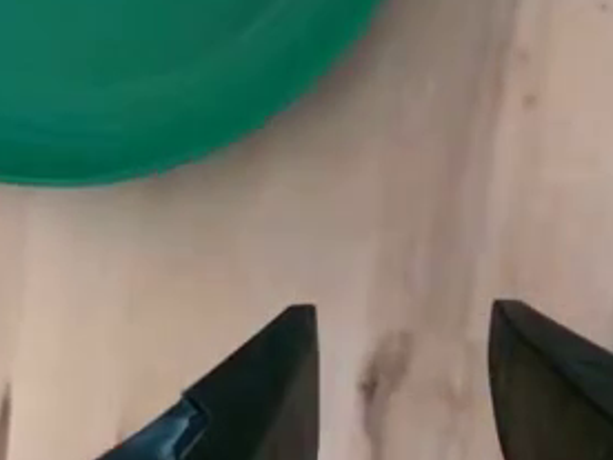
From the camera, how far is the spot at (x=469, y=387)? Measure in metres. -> 0.261
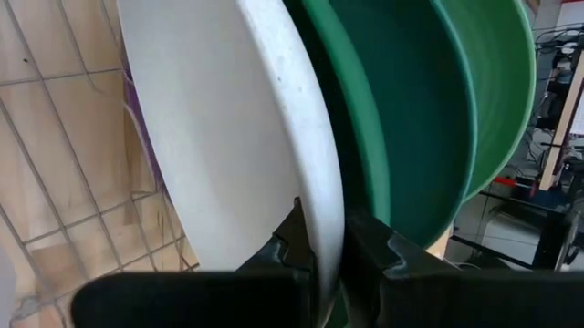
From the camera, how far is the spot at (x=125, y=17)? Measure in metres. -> 0.162
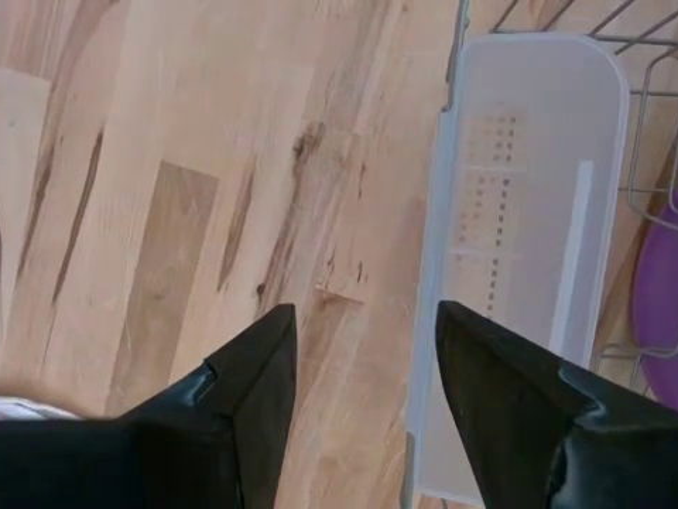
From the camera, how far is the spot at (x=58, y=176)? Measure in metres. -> 0.332
